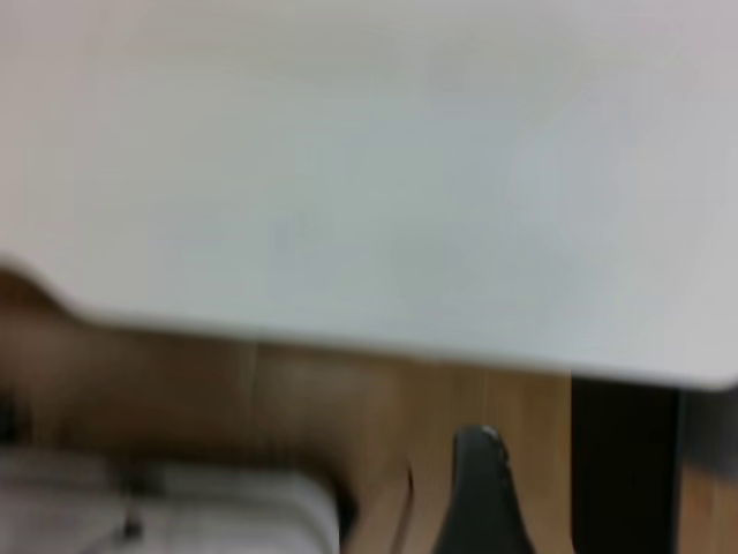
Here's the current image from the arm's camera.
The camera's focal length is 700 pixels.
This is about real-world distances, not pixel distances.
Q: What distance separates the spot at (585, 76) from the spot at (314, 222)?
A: 18.5 centimetres
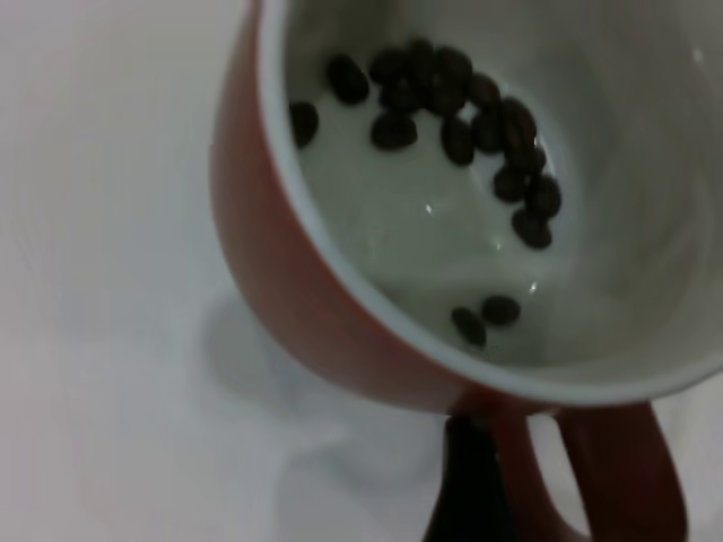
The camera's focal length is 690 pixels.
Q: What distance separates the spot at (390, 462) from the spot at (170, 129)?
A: 9.9 centimetres
